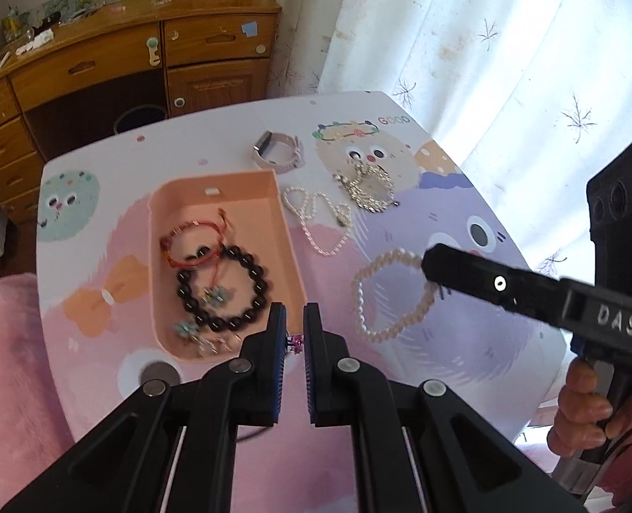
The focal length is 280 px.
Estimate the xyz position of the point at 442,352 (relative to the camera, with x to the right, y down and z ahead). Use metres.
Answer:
(0.148, 0.114, 0.292)

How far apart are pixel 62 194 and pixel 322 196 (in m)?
0.356

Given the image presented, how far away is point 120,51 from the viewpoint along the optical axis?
1.523ft

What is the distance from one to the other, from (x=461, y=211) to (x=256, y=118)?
35.9 centimetres

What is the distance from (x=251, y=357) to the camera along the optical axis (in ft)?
0.285

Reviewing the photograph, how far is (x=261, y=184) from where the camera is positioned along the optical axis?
11.79 inches

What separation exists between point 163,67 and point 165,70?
14 millimetres

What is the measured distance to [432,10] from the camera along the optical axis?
32.7 centimetres

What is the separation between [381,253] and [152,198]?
26.0 cm

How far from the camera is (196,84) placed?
27.42 inches

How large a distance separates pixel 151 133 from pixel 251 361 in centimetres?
39.2

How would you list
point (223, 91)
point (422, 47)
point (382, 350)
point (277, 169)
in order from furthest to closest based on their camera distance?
point (223, 91)
point (422, 47)
point (277, 169)
point (382, 350)

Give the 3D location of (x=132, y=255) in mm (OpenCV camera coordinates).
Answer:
(-194, 2, 254)

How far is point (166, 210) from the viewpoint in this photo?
0.265 meters

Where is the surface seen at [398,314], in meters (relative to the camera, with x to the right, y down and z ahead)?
(0.092, 0.065, 0.302)

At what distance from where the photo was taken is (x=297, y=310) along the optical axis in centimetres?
25.8

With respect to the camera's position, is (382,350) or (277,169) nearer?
(382,350)

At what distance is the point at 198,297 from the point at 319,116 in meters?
0.346

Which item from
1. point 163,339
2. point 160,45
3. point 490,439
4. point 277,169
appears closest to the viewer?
point 490,439

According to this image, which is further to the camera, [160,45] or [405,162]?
[160,45]

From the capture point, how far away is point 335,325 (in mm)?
279

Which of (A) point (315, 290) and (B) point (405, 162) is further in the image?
(B) point (405, 162)

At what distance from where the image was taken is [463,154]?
17.78 inches
